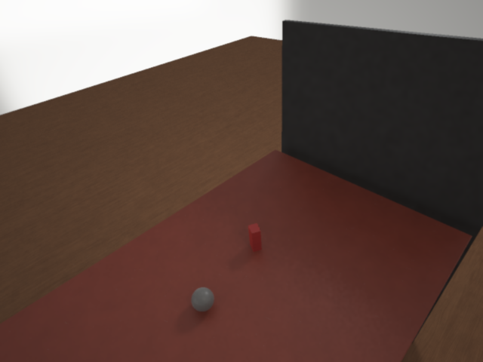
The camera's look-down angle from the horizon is 38°.
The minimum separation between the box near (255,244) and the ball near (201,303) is 18 cm.
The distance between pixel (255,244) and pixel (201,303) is 23 cm.
